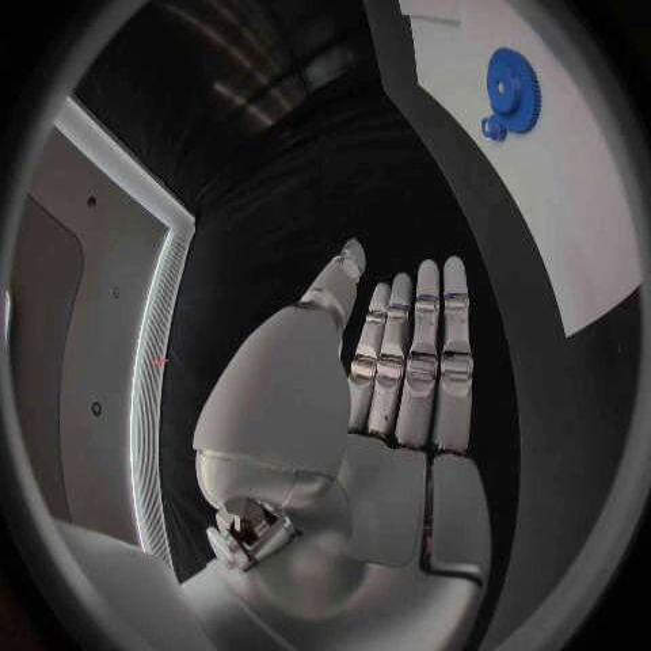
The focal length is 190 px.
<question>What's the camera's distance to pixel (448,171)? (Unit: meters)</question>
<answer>0.22</answer>
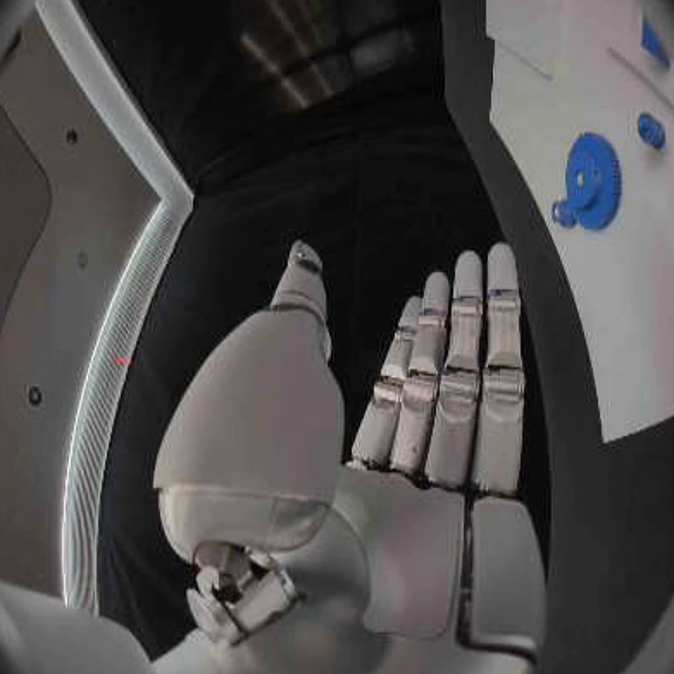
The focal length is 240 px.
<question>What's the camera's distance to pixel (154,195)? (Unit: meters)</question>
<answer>1.22</answer>
